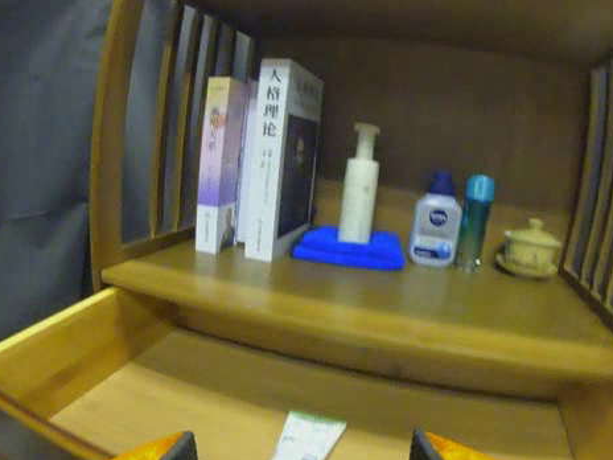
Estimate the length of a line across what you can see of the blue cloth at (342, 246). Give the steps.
Physical span ≈ 13.1 cm
Endpoints: (296, 242), (402, 252)
Span in pixels = √((402 − 296)² + (252 − 242)²) = 106 px
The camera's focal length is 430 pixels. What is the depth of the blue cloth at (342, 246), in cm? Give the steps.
Distance from the camera = focal length × physical span ÷ span in pixels = 430 × 13.1 ÷ 106 = 53.1 cm
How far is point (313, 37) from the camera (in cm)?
60.3
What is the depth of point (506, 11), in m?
0.372
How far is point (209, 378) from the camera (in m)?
0.439
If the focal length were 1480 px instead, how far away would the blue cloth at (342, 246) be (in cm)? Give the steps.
Distance from the camera = focal length × physical span ÷ span in pixels = 1480 × 13.1 ÷ 106 = 182.9 cm
